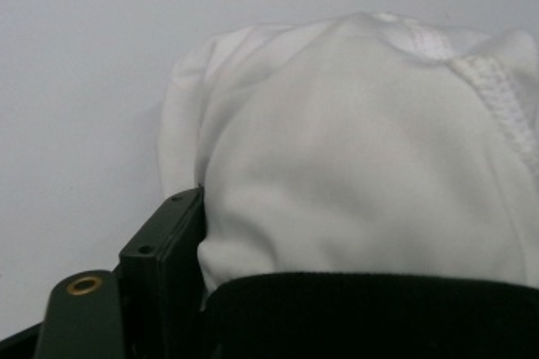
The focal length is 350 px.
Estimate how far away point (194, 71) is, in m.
0.112
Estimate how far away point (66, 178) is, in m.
0.144
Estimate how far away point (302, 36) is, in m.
0.094
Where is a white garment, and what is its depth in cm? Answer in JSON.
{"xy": [348, 122], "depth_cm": 7.8}
